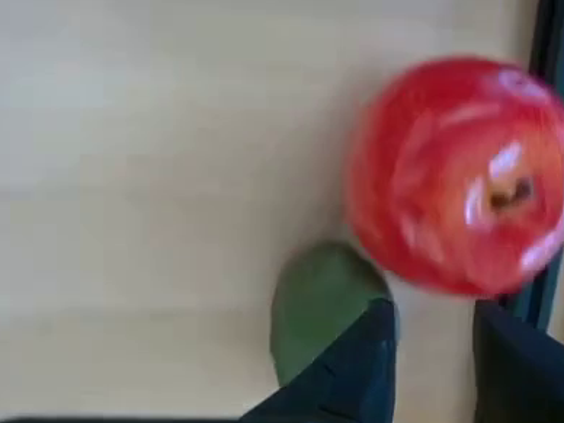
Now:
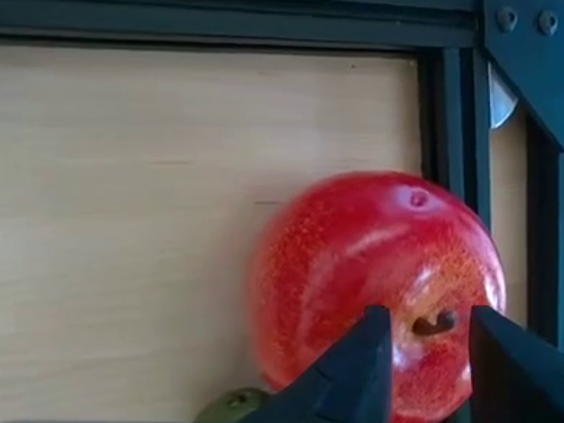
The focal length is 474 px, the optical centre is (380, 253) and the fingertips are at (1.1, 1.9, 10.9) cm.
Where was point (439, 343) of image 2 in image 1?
[513, 219]
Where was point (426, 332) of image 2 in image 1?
[504, 202]
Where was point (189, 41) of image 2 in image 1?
out of view
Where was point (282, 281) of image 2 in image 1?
[381, 145]
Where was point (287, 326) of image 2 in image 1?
[380, 186]
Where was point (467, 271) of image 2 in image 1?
[551, 153]
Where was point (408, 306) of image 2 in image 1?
[490, 177]
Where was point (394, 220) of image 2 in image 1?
[490, 98]
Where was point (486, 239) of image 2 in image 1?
out of view
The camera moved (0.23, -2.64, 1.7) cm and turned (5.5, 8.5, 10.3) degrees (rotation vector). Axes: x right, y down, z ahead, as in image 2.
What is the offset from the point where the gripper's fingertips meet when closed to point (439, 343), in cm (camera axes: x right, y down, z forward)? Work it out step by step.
Same point in image 1: (513, 219)
Lens distortion: small
With the camera's turn undone = (513, 219) rotated by (-5.5, -8.5, -10.3) degrees = (436, 248)
Shift in y = 248 - 343 = -95 px
Pixels from centre = 248 - 253 = -5 px
Depth = (focal length * move down - pixels from centre * move ahead) / shift = (474 * (-2.64) - (-5) * 1.7) / (-95) = (-1251.36 - (-8.5)) / (-95) = -1242.86 / (-95) = 13.1 cm
Right of the camera = (x - centre x) * depth / focal length = (439 - 380) * 13.1 / 474 = 1.6 cm
Down from the camera = (y - centre y) * depth / focal length = (343 - 253) * 13.1 / 474 = 2.5 cm
Offset = (right, down, depth) - fingertips = (1.6, 2.5, 13.1) - (1.1, 1.9, 10.9) = (0.5, 0.6, 2.2) cm
Between the fingers? no
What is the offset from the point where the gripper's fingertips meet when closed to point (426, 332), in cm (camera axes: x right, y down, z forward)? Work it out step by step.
Same point in image 1: (504, 202)
Lens distortion: small
With the camera's turn undone = (504, 202) rotated by (-5.5, -8.5, -10.3) degrees = (424, 234)
Shift in y = 234 - 332 = -98 px
Pixels from centre = 234 - 253 = -19 px
Depth = (focal length * move down - pixels from centre * move ahead) / shift = (474 * (-2.64) - (-19) * 1.7) / (-98) = (-1251.36 - (-32.3)) / (-98) = -1219.06 / (-98) = 12.4 cm
Right of the camera = (x - centre x) * depth / focal length = (426 - 380) * 12.4 / 474 = 1.2 cm
Down from the camera = (y - centre y) * depth / focal length = (332 - 253) * 12.4 / 474 = 2.1 cm
Offset = (right, down, depth) - fingertips = (1.2, 2.1, 12.4) - (1.1, 1.9, 10.9) = (0.1, 0.2, 1.5) cm
Between the fingers? maybe
